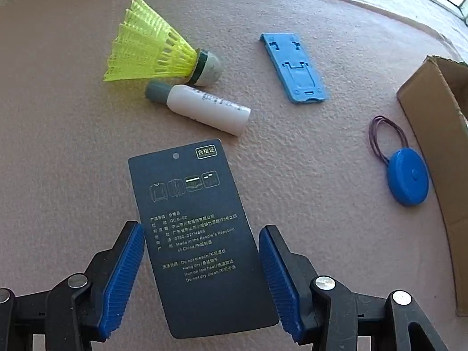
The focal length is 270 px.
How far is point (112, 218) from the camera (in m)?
0.15
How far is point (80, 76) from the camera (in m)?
0.20
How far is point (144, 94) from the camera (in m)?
0.19
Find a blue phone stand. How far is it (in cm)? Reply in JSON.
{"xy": [294, 67], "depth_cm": 21.7}
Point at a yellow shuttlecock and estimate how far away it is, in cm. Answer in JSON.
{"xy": [151, 49], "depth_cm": 16.2}
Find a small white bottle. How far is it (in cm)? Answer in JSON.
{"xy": [200, 107], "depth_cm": 17.5}
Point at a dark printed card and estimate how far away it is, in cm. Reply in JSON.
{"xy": [200, 236], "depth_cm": 12.2}
